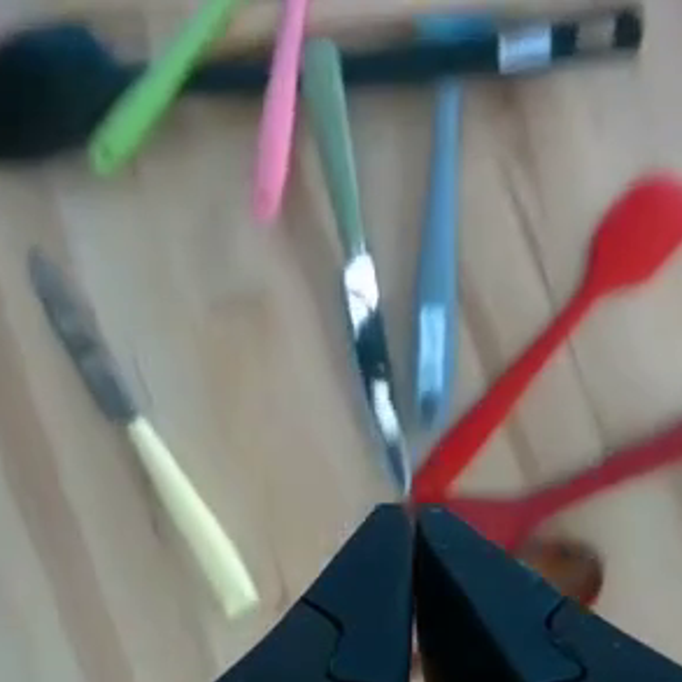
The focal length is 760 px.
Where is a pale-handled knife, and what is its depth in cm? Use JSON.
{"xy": [212, 550], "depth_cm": 38.1}
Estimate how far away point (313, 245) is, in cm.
38.8
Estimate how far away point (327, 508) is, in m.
0.386
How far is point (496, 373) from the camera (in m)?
0.384
